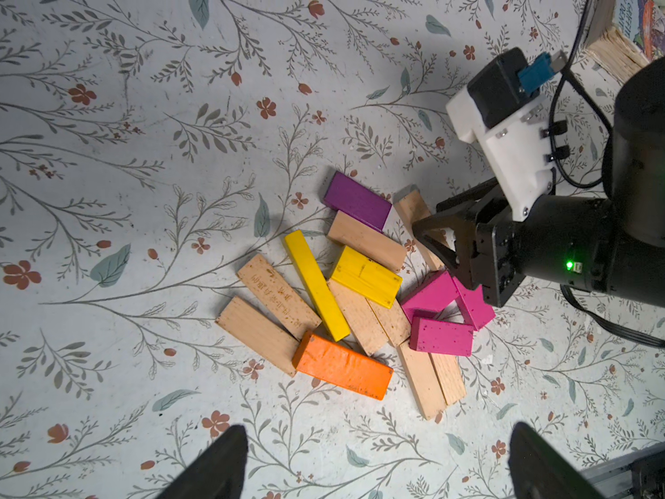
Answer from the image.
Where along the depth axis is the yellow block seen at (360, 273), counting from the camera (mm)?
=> 255 mm
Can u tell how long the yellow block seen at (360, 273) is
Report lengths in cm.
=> 5.8 cm
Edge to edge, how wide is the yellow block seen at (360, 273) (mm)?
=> 28 mm
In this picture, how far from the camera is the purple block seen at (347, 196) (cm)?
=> 26.9 cm
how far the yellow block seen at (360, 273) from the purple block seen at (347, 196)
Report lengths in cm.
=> 6.6 cm
